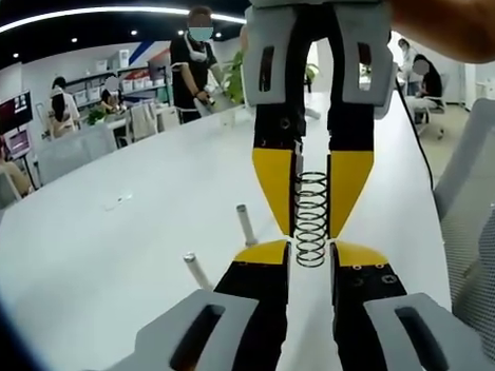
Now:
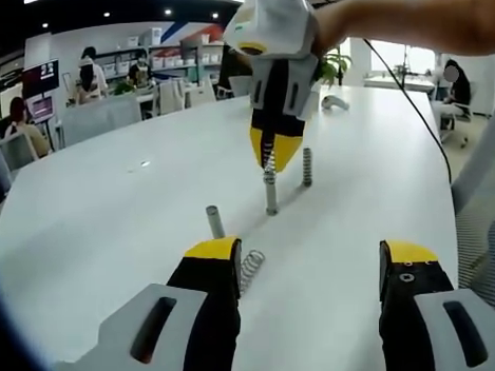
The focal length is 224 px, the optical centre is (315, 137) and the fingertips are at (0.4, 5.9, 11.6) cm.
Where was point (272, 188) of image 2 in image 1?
[245, 216]
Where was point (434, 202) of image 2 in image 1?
[417, 210]
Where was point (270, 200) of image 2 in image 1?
[247, 231]
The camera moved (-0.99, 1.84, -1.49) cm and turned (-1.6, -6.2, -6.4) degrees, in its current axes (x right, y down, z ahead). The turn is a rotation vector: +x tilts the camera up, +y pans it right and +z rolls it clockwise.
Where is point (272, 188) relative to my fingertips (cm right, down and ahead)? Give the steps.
In image 1: (245, 216)
Lens distortion: too large to triangulate
Estimated depth: about 25.7 cm
Right of the camera: about -5.1 cm
Down from the camera: about 6.0 cm
Offset = (right, down, depth) - fingertips = (-5.1, 6.0, 25.7) - (0.4, 5.9, 11.6) = (-5.5, 0.1, 14.1) cm
Between the fingers? no
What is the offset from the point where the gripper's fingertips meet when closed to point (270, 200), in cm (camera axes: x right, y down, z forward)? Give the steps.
In image 1: (247, 231)
Lens distortion: too large to triangulate
Estimated depth: about 26.2 cm
Right of the camera: about -5.5 cm
Down from the camera: about 7.8 cm
Offset = (right, down, depth) - fingertips = (-5.5, 7.8, 26.2) - (0.4, 5.9, 11.6) = (-5.9, 1.9, 14.6) cm
Between the fingers? no
